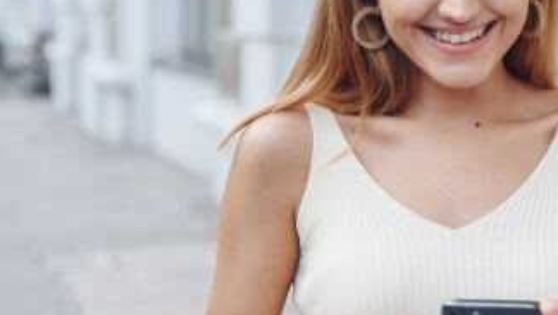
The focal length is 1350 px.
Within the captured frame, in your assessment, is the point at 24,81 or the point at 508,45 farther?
the point at 24,81

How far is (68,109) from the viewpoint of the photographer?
1660 centimetres

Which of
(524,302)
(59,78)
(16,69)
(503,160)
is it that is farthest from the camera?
(16,69)

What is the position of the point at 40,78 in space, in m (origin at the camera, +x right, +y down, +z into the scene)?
(-3.43, -1.14, 19.37)

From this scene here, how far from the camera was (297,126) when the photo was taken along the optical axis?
194 centimetres

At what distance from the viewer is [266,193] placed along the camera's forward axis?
6.28 feet

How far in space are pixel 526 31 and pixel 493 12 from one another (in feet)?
0.69

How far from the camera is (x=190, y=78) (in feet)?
36.2

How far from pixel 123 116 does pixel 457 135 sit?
35.9ft

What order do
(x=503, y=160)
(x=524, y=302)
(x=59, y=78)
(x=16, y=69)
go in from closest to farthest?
(x=524, y=302), (x=503, y=160), (x=59, y=78), (x=16, y=69)

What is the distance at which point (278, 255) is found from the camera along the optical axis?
75.5 inches

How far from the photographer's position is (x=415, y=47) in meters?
1.87

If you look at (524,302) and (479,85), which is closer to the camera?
(524,302)

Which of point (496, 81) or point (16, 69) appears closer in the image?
point (496, 81)

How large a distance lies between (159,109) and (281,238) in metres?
10.2

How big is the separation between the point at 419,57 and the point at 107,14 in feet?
39.2

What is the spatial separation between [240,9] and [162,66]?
11.8 feet

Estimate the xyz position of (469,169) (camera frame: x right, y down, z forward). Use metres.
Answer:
(0.27, 0.02, 1.91)

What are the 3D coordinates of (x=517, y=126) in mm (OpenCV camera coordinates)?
(345, -45, 1959)

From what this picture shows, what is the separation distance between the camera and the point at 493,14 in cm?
183

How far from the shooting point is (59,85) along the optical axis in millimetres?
16997

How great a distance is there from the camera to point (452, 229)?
1.86 metres

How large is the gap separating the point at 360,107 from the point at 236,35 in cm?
665
